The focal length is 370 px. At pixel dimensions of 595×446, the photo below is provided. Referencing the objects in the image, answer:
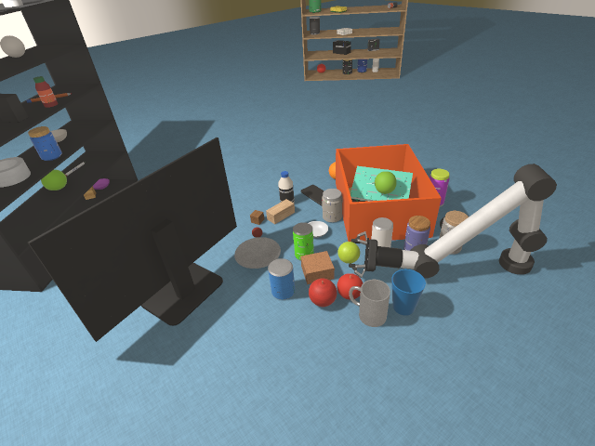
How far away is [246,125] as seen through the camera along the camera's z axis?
218.9 centimetres

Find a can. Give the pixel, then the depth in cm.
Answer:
[382, 231], 117.0 cm

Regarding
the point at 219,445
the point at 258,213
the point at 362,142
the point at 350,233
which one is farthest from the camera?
the point at 362,142

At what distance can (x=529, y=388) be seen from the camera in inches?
33.90

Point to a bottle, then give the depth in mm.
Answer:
(285, 188), 1445 mm

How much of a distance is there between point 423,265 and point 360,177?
471mm

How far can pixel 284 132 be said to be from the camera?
2.08 m

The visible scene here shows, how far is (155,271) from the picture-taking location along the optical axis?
3.402ft

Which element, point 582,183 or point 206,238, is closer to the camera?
point 206,238

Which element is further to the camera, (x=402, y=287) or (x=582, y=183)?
(x=582, y=183)

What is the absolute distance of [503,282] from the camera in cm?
112.1

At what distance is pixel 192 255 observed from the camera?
1145 mm

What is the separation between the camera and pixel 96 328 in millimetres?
929

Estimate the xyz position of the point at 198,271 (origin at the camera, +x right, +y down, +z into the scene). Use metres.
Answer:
(-0.331, 0.163, 1.222)

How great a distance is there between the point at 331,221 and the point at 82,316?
858 mm

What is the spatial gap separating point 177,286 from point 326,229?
1.824 feet

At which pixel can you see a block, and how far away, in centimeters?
[280,211], 140.5 centimeters

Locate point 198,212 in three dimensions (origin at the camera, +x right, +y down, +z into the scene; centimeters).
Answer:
(-30.0, -3.2, 110.6)

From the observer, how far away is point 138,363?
0.97m

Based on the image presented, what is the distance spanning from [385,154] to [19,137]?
7.283 ft
